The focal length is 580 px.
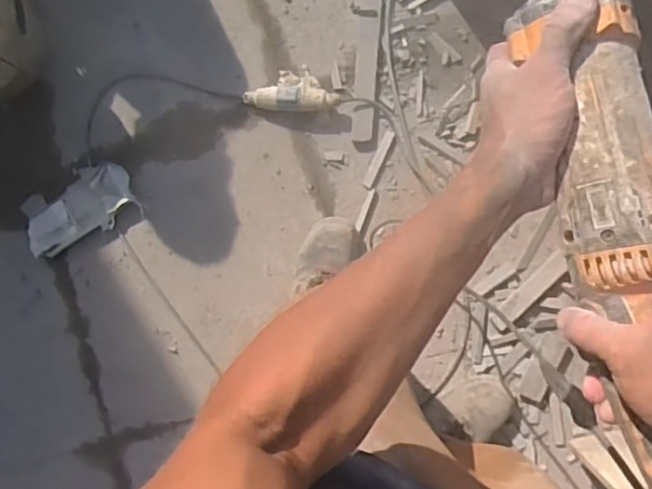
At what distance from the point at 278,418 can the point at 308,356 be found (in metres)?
0.036

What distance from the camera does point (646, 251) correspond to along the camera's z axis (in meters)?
0.366

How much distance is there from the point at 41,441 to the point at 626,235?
1418 mm

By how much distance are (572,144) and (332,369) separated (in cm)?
20.7

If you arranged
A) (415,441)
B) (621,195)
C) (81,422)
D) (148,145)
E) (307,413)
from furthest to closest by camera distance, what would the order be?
(81,422) → (148,145) → (415,441) → (621,195) → (307,413)

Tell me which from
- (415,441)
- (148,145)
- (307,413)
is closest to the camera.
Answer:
(307,413)

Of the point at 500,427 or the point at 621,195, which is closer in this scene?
the point at 621,195

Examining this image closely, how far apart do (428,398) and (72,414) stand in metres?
0.890

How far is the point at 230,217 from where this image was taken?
46.13 inches

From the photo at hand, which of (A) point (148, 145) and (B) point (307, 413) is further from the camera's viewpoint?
(A) point (148, 145)

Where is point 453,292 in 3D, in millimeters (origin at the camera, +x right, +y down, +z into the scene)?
(75, 28, 370)

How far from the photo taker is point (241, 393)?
0.319 meters

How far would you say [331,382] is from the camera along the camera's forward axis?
0.330 m

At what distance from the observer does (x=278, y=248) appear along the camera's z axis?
1.170 meters

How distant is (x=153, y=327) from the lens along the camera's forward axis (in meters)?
1.186

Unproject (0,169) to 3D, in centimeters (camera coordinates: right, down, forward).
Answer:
(-67.3, -15.2, 111.2)

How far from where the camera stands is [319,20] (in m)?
1.132

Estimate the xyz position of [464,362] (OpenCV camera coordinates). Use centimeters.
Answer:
(25.9, 22.6, 118.9)

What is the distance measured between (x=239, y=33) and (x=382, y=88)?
0.305m

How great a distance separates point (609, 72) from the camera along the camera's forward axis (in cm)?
37.7

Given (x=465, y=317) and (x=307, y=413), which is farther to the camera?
(x=465, y=317)

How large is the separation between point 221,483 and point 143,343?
1.001 m

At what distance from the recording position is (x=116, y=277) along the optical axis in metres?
1.168
